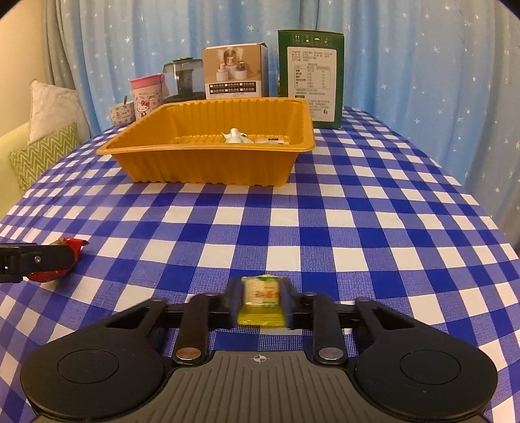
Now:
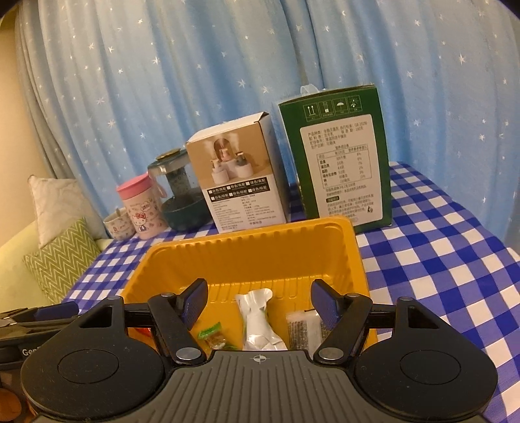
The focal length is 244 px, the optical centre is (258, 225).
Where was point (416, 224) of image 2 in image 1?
[359, 132]
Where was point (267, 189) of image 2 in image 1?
[254, 90]
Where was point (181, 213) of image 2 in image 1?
hidden
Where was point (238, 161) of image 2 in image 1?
[238, 67]
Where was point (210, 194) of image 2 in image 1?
[210, 88]
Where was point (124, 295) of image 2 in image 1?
[139, 121]
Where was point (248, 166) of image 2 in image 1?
[244, 71]
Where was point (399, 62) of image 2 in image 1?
[381, 39]
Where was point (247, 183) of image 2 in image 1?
[240, 83]
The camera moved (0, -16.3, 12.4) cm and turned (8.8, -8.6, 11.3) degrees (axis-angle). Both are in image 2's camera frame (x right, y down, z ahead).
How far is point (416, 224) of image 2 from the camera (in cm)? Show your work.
Match in image 1: (359, 132)
Lens distortion: too large to triangulate
Estimated depth ≈ 31.0 cm
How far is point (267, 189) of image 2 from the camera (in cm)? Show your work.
Match in image 1: (254, 90)
Lens distortion: too large to triangulate
Estimated depth ≈ 40.0 cm
